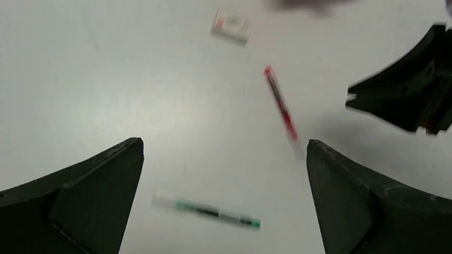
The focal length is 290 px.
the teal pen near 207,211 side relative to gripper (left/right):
left
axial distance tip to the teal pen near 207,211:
5.7 cm
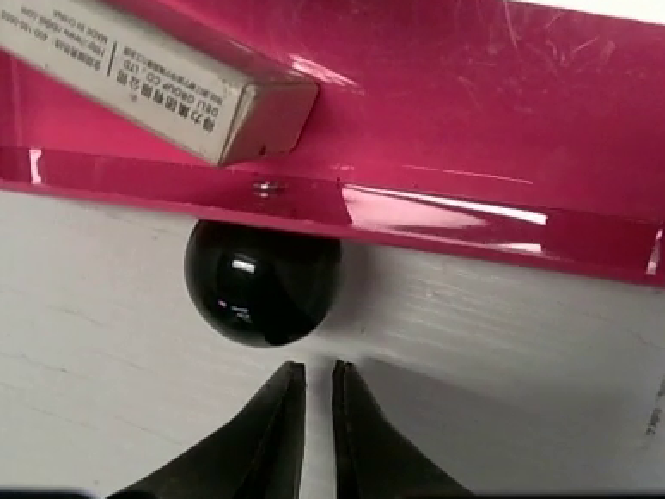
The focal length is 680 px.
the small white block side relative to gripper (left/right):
left
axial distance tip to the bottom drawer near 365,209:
1.3 cm
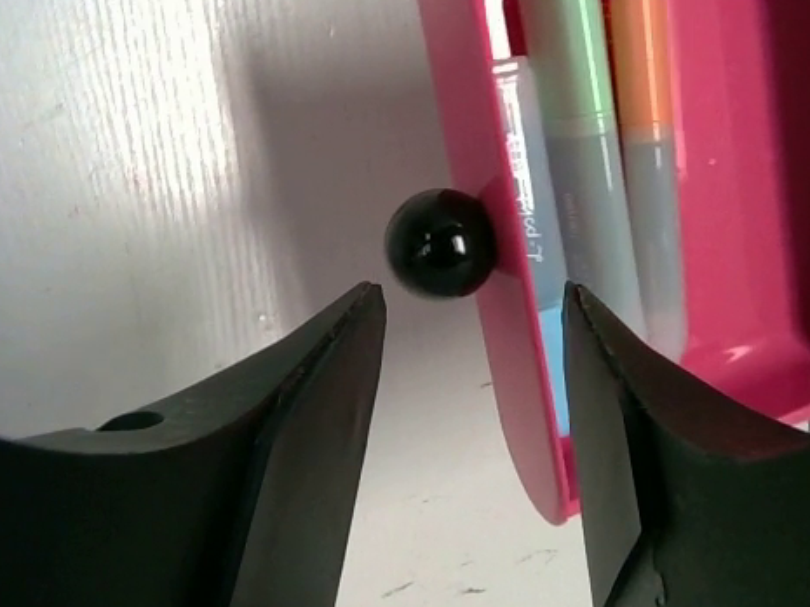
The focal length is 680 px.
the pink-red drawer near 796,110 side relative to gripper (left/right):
right
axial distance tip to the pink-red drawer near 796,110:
9.4 cm
